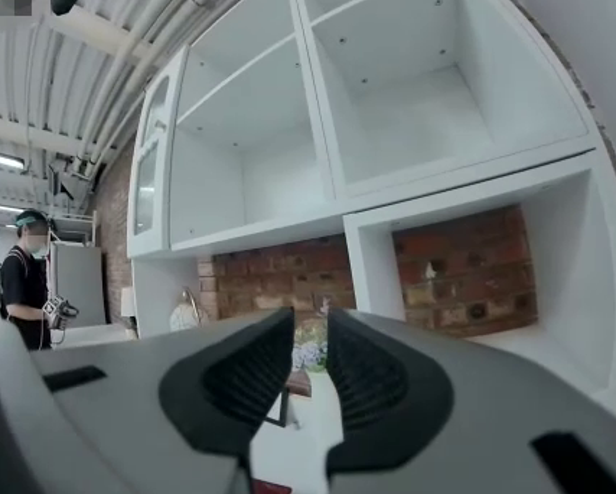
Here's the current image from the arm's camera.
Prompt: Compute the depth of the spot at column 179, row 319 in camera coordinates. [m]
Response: 0.630

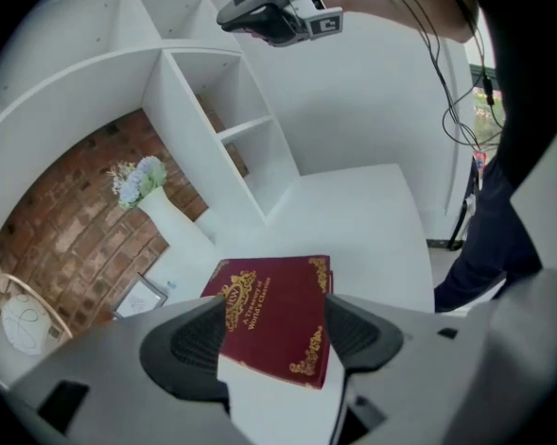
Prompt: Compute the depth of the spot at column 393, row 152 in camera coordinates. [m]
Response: 0.577

